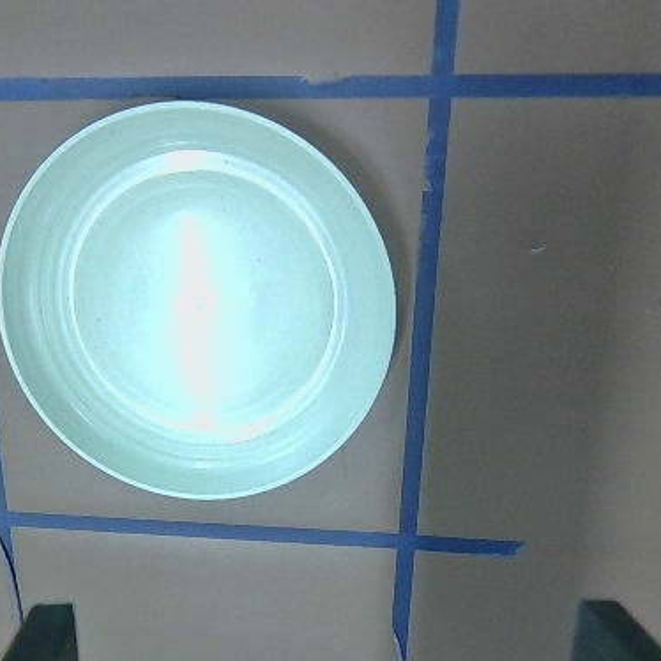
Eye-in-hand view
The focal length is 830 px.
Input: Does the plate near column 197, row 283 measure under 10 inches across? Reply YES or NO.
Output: YES.
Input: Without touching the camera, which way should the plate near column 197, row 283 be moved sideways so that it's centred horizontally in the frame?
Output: Right.
